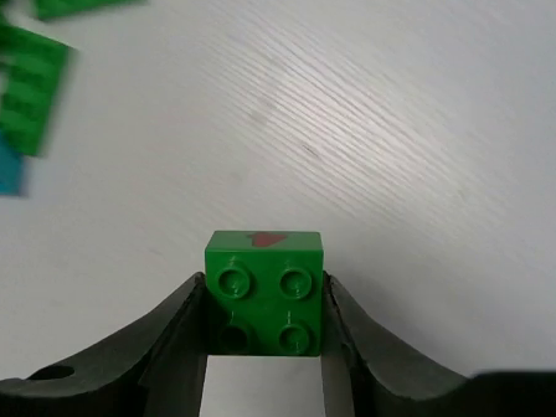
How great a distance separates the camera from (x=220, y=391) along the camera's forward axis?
0.255 meters

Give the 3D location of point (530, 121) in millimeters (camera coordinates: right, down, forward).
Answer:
(118, -41, 225)

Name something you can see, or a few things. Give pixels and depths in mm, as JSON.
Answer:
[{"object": "green lego", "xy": [264, 292], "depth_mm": 125}]

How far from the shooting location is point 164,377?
0.285 ft

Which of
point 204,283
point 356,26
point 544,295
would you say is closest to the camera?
point 204,283

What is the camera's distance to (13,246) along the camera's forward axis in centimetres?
28.3

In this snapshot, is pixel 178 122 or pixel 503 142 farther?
pixel 178 122

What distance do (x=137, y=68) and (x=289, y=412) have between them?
0.656ft

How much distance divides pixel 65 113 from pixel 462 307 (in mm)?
235

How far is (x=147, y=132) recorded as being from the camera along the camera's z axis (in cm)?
26.5

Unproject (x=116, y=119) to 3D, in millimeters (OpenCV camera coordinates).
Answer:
(-88, -48, 269)

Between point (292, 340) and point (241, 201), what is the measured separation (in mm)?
132

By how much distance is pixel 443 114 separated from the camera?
0.764 ft

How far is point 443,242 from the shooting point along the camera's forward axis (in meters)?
0.232

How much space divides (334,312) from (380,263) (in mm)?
133

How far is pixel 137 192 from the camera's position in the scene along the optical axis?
0.266m

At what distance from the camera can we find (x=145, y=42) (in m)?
0.266

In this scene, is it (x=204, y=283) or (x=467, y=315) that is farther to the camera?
(x=467, y=315)
